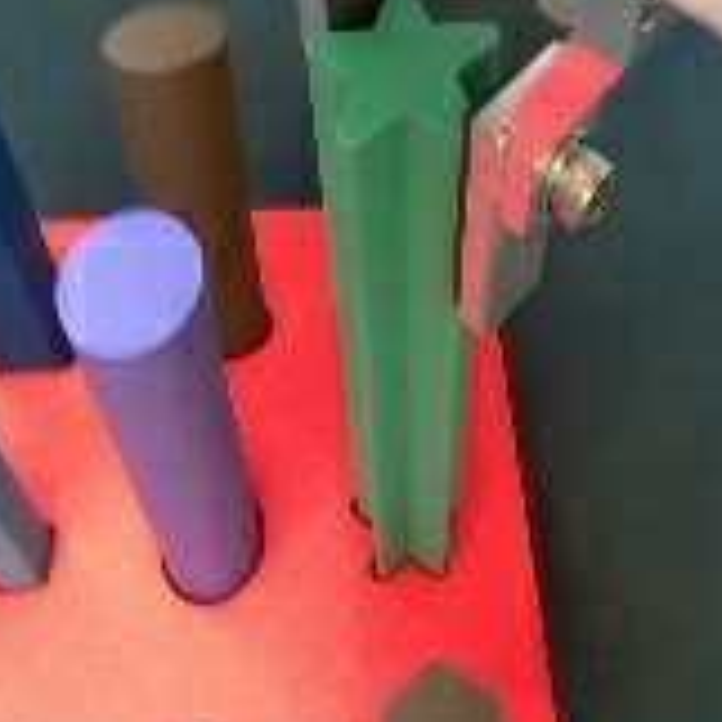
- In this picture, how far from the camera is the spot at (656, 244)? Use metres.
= 0.277
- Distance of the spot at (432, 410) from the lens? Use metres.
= 0.177
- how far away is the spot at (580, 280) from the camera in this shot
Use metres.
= 0.304
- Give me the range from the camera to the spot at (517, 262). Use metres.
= 0.134
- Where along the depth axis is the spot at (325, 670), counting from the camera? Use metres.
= 0.219
